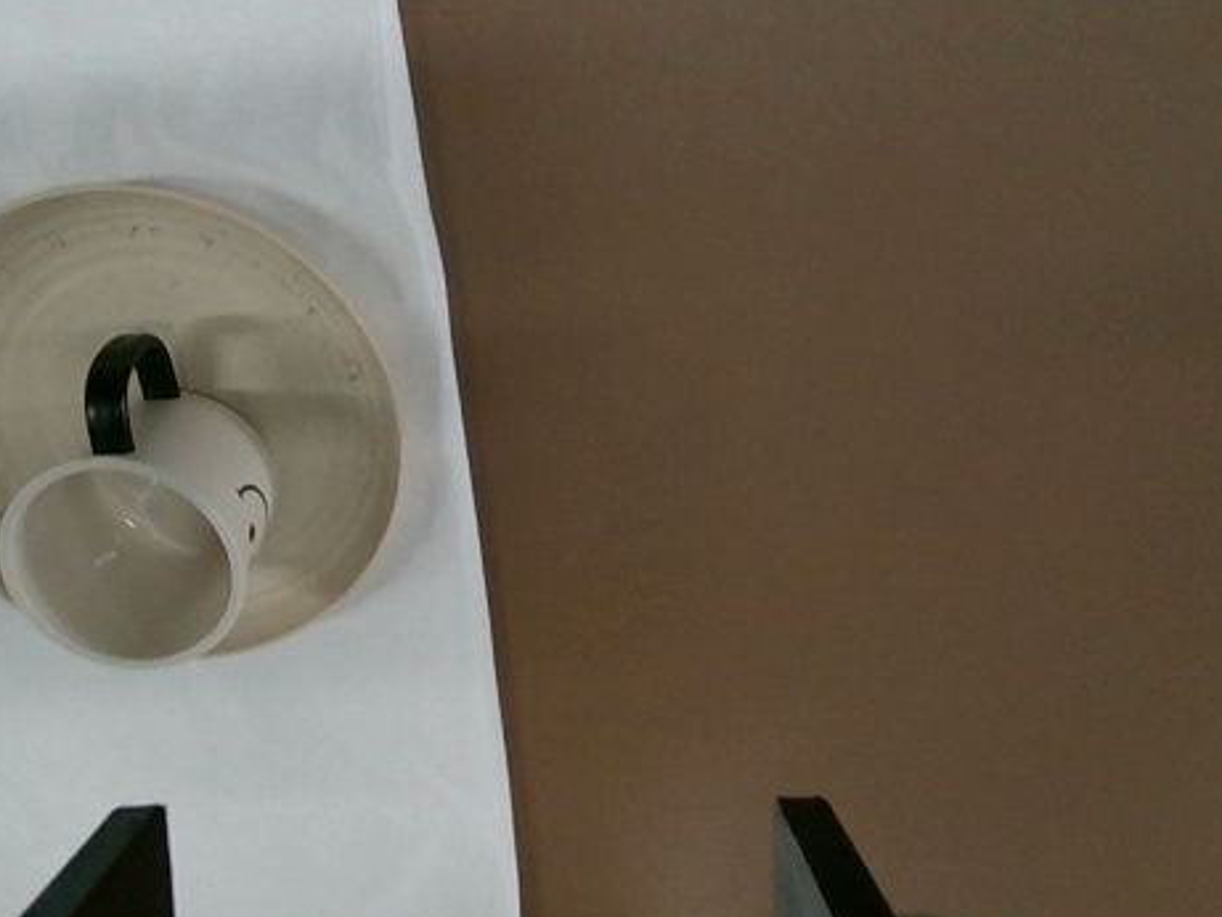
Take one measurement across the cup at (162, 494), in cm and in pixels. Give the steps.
Actual size: about 11.7 cm
Opposite edges: (72, 649), (216, 404)
Apparent size = sqrt((216 - 72)^2 + (649 - 404)^2) = 284 px
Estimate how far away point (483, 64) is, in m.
0.415
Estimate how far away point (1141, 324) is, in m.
0.459
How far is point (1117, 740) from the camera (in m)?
0.550
